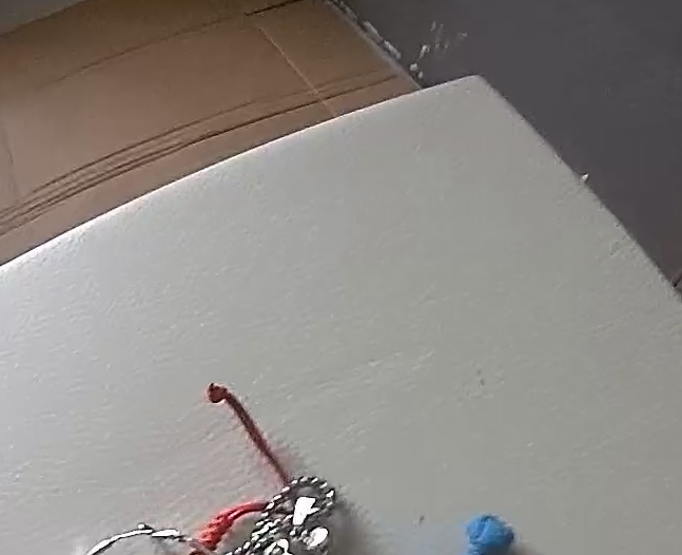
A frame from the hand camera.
1. Which is nearer in depth, the spot at pixel (499, 113) or the spot at pixel (154, 69)?
The spot at pixel (499, 113)
2. what is distance of the spot at pixel (593, 22) to the camera
Give it in millimeters.
~590 millimeters
3. Distance of the spot at pixel (499, 113) relative to the spot at pixel (593, 22)? Give it in millimeters.
~462 millimeters
4. At what distance from the camera does the spot at pixel (158, 401) appear? Give it in millimeters.
~162 millimeters
5. Camera distance of the spot at pixel (40, 458)? Give it in millimeters.
~152 millimeters
